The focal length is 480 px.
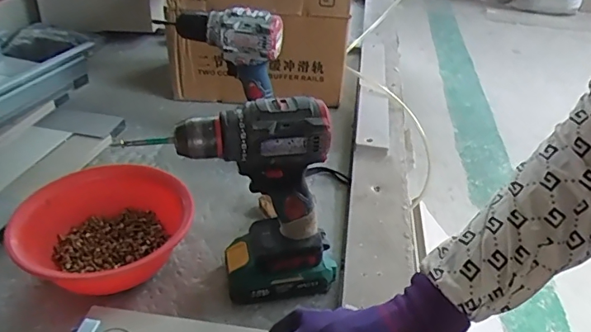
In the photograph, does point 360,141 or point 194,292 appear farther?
point 360,141

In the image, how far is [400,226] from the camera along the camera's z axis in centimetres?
62.9

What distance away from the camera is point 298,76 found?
0.837 meters

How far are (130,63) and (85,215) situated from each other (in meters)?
0.427

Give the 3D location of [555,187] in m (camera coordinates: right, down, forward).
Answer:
(0.196, 0.016, 0.361)

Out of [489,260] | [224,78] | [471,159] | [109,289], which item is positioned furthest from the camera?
[471,159]

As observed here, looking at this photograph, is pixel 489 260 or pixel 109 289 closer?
pixel 489 260

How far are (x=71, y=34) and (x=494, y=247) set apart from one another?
0.801 m

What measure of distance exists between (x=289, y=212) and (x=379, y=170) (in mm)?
264

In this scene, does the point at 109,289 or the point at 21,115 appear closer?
the point at 109,289

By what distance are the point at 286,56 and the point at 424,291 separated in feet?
1.663

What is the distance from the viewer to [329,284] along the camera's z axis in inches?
21.73

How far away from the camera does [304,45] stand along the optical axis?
0.792 m

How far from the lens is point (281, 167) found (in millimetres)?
456

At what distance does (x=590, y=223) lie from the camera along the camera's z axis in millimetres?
359

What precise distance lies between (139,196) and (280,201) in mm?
216

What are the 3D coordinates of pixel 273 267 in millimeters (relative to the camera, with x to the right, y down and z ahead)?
(-24, 110, 520)

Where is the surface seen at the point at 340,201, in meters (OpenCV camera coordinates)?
(0.066, 0.051, 0.699)

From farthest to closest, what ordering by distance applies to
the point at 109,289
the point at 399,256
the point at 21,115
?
1. the point at 21,115
2. the point at 399,256
3. the point at 109,289

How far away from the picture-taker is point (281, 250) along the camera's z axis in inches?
20.11

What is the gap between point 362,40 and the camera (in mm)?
1078

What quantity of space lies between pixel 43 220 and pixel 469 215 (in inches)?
64.13

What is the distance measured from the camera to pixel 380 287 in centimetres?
54.9
